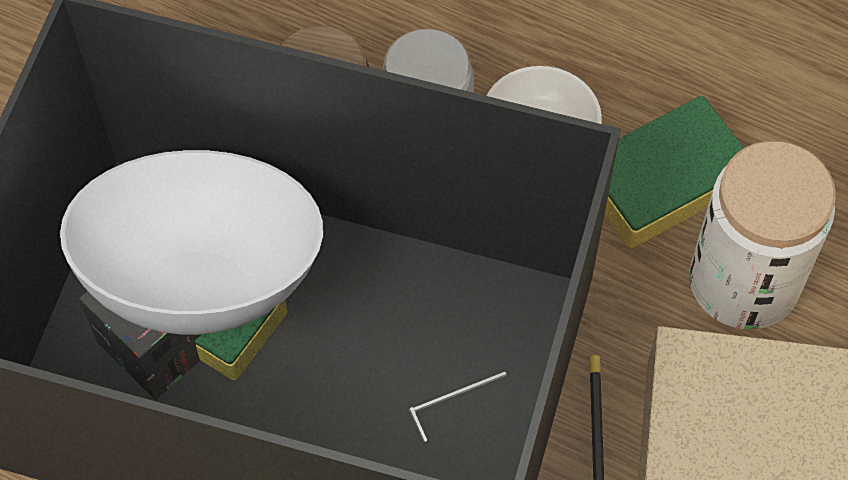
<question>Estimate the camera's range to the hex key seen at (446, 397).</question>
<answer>Around 4 ft.</answer>
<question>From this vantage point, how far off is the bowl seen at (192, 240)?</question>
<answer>Around 4 ft.</answer>
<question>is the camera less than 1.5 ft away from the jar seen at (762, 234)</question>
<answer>No.</answer>
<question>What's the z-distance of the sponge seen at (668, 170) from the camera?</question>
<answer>Around 4 ft.</answer>
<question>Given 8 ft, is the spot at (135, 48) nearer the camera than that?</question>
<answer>Yes.</answer>
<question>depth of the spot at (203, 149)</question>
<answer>Around 4 ft.</answer>
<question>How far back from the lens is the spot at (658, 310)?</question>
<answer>Around 4 ft.</answer>
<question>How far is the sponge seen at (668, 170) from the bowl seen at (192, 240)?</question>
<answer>Around 1 ft.</answer>
